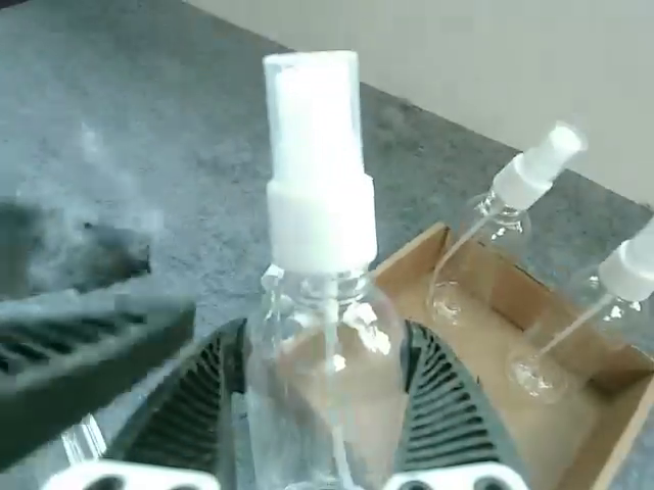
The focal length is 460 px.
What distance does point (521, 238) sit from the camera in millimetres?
241

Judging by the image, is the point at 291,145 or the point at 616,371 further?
the point at 616,371

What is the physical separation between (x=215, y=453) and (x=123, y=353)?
0.023 m

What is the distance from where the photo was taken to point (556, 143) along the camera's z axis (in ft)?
0.657

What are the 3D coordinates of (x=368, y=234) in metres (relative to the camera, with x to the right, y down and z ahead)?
(0.006, -0.002, 0.093)

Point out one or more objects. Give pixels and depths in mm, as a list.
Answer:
- capped bottle (318, 234): 87 mm

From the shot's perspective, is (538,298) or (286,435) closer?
(286,435)

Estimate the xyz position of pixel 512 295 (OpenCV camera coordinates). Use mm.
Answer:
(112, 32, 298)

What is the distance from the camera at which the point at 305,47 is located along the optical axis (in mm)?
520

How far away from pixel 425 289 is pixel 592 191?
0.202 metres

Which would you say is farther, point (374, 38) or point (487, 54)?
point (374, 38)

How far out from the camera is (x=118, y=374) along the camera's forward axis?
80 mm

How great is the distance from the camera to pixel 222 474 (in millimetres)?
75

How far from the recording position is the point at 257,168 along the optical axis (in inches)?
15.24

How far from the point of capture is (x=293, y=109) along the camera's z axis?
0.081 metres

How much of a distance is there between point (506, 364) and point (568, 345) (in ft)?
0.180

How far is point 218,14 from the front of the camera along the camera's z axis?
569 mm

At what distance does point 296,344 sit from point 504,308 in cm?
24.2
